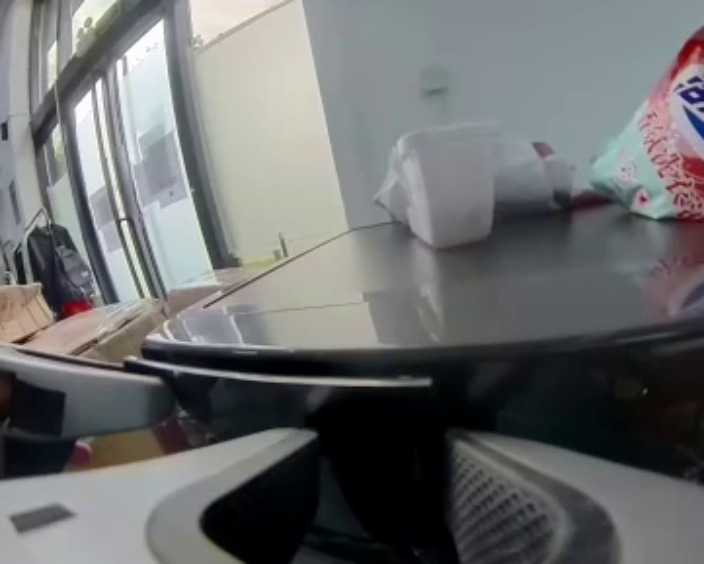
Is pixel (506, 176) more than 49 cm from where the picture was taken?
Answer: No
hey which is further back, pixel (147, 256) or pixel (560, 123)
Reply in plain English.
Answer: I think pixel (147, 256).
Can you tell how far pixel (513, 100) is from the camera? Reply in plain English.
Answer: Estimated at 74.1 cm.
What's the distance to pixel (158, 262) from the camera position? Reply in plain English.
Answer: Pixel (158, 262) sits about 196.5 cm away.
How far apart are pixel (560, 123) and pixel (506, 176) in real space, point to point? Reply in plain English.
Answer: ~71.1 cm
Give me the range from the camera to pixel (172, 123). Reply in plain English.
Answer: Close to 153.7 cm.
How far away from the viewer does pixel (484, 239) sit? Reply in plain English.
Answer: 23.3 cm from the camera.
